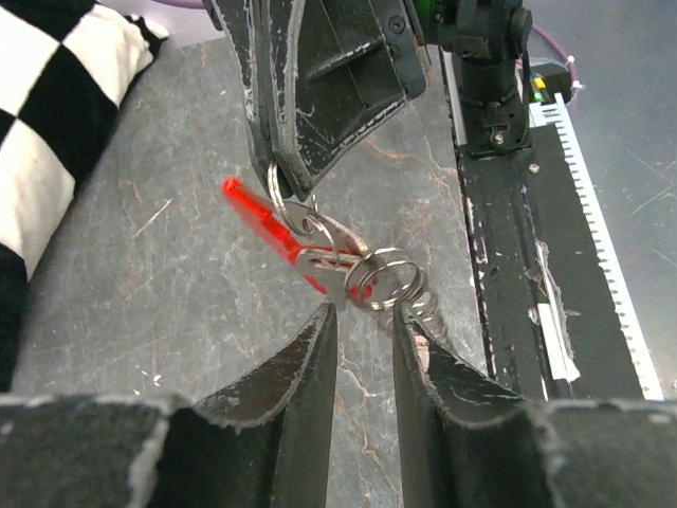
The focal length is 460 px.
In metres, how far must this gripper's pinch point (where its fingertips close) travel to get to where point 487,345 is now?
0.291

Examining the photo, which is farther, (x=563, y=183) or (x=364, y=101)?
(x=563, y=183)

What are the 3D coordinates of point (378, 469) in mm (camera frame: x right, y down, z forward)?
(33, 179, 376)

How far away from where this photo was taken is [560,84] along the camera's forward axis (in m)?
0.530

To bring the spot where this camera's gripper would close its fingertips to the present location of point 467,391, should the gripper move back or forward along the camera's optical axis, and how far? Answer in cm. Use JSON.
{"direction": "back", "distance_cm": 7.0}

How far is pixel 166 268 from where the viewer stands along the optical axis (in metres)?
0.552

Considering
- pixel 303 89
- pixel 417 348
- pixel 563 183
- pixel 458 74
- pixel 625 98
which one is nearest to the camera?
pixel 417 348

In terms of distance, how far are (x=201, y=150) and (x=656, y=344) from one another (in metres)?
0.579

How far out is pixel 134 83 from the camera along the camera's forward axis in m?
0.780

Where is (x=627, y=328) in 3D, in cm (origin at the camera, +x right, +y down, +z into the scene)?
(24.7, 6.4, 37.3)

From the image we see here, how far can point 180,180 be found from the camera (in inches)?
24.60

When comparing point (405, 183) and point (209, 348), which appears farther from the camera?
point (405, 183)

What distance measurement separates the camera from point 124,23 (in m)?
0.725

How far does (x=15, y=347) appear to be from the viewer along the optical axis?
534 mm

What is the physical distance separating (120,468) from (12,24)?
2.460 feet

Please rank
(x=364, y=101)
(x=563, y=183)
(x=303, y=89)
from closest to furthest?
(x=303, y=89) → (x=364, y=101) → (x=563, y=183)

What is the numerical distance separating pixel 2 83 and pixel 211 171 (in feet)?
0.817

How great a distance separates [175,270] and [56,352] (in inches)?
6.18

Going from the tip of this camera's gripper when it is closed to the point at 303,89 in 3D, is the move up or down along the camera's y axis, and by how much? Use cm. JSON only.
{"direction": "up", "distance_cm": 6.7}

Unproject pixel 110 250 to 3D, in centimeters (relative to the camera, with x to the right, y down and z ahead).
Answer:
(-28.6, -0.5, 59.3)

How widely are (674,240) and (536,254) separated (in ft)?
0.402

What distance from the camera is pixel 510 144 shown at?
1.624 ft

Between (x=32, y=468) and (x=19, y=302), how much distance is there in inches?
23.99

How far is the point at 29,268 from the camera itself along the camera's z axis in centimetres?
55.2

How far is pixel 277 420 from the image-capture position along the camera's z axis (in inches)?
2.49

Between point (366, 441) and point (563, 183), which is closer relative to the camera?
point (366, 441)

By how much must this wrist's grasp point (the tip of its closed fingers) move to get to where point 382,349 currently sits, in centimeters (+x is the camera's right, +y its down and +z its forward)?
(3.3, 7.1, 27.8)
